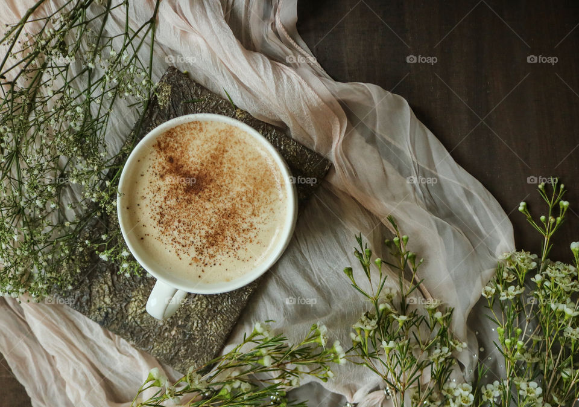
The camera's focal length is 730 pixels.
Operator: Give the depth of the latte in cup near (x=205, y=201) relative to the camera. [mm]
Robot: 390 millimeters.
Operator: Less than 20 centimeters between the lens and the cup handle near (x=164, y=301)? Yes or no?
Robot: No.
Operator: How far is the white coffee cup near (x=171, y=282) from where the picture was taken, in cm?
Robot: 38.4 centimeters.
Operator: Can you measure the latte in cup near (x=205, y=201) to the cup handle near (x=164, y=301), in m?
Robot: 0.057 meters.
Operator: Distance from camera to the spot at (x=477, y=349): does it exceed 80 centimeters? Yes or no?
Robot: No.
